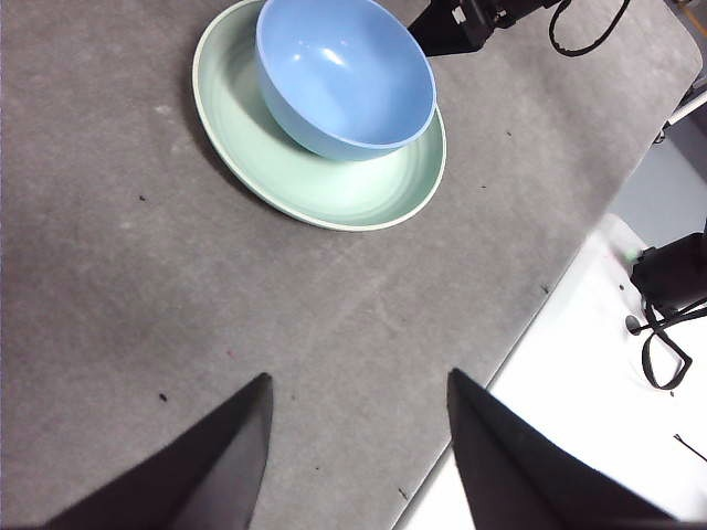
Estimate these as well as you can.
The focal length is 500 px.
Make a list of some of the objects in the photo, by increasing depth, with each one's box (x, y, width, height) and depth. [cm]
light green plate: [192, 0, 254, 231], 36.6 cm
blue bowl: [256, 0, 180, 160], 41.3 cm

